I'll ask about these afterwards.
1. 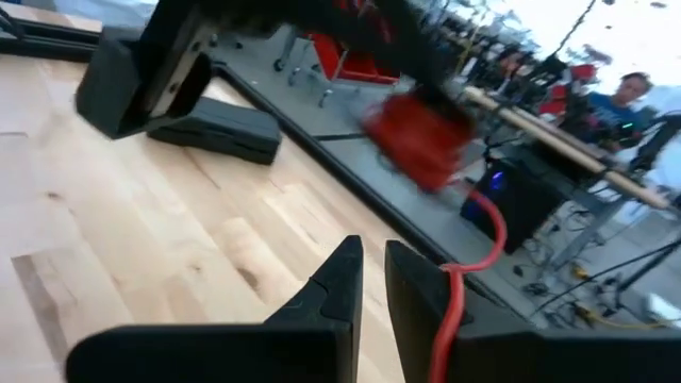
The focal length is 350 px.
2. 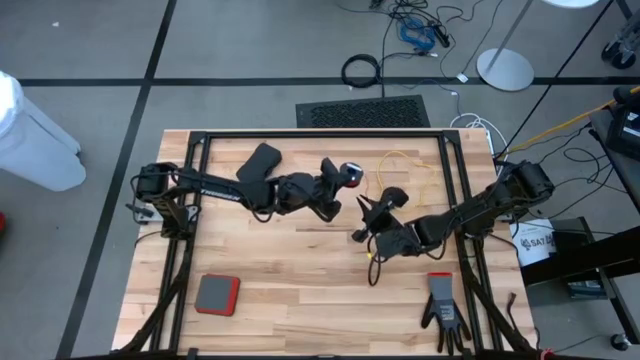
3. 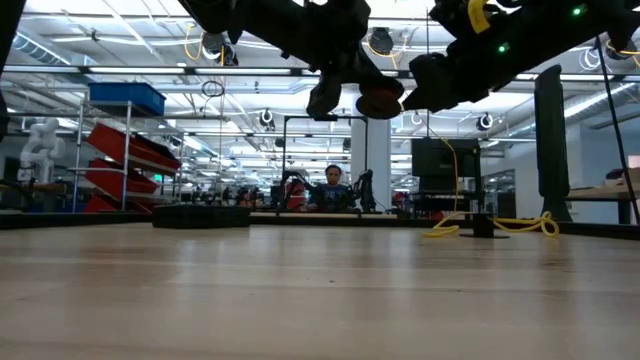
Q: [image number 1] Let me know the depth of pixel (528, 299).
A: The camera is 6.2 feet from pixel (528, 299).
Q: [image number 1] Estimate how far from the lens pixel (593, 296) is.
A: Approximately 7.4 feet.
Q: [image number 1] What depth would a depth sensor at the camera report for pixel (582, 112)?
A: 8.4 feet.
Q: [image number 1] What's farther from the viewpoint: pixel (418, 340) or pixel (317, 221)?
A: I'd go with pixel (317, 221).
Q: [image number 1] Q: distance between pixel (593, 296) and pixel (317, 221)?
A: Roughly 8.4 feet in a straight line.
